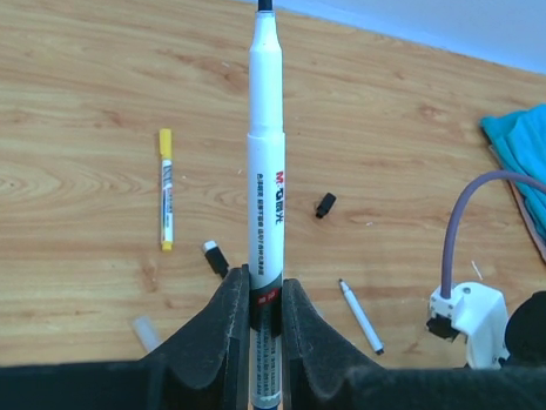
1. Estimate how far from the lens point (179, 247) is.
Approximately 0.442m.
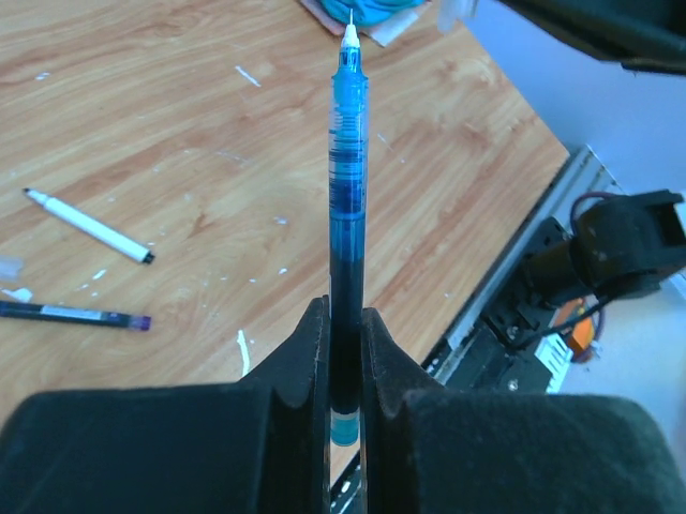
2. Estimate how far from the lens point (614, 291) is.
Approximately 0.364m.
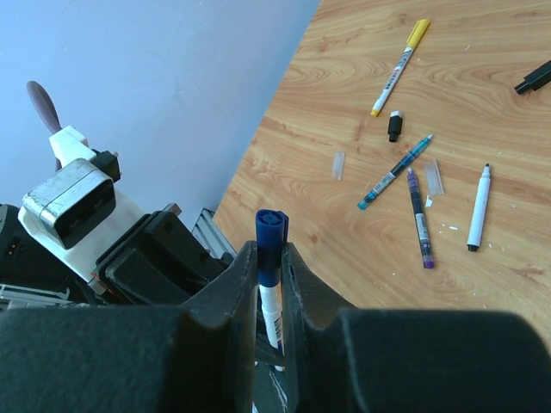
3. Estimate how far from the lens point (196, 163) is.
Approximately 0.795m.
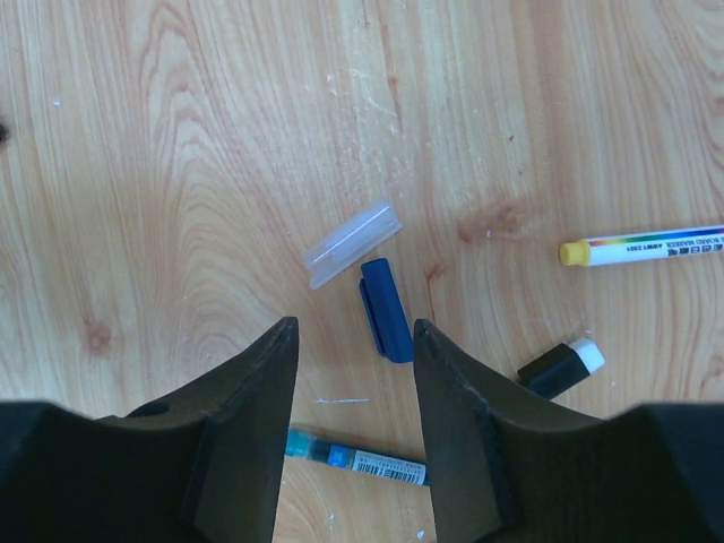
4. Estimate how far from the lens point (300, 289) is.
Approximately 0.179m.
